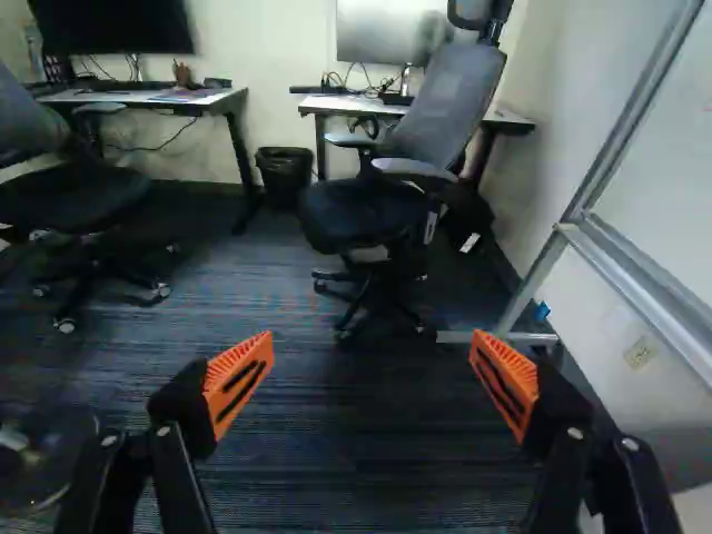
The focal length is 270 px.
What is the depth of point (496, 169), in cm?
175.7
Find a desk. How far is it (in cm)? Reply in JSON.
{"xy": [324, 105], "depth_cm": 136.4}
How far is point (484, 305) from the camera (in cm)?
141.6
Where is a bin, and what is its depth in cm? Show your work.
Position in the image: (286, 167)
Opposite edges: (284, 147), (284, 209)
Span in the image = 209 - 147 = 62 px
Real span: about 42.7 cm
Depth = focal length * real span / span in the image = 270 * 42.7 / 62 = 186.0 cm
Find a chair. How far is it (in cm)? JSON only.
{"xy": [373, 211], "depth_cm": 99.1}
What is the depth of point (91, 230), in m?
0.94
